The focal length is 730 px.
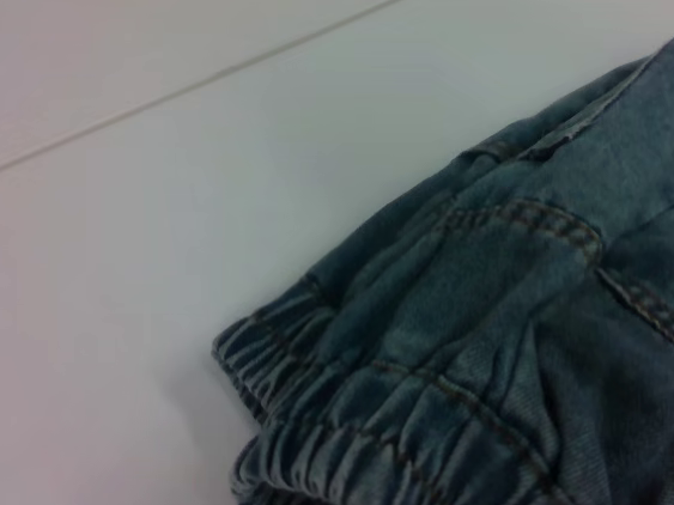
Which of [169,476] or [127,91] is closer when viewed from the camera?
[169,476]

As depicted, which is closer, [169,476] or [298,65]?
[169,476]

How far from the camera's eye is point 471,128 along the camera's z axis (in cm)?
30.4

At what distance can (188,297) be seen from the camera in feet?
0.852

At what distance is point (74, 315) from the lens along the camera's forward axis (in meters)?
0.258

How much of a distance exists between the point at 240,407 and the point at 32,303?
0.285ft

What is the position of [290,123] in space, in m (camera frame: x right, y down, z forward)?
(-0.020, -0.055, 0.308)

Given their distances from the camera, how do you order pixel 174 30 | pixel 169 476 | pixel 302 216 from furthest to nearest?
pixel 174 30
pixel 302 216
pixel 169 476

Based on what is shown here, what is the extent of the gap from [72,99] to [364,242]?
0.496 ft

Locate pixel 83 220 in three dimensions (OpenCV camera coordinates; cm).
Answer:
(-9.7, -1.2, 28.3)

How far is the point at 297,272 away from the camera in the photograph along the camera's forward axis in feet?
0.866

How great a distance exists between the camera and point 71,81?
1.083ft

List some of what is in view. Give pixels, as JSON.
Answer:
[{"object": "waistband", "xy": [366, 436]}]

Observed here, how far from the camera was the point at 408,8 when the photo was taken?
1.167 ft

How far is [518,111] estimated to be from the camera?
310 millimetres

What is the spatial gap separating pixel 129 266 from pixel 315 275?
69 millimetres

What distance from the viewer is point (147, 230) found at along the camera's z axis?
27.9cm

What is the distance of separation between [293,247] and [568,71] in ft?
0.499
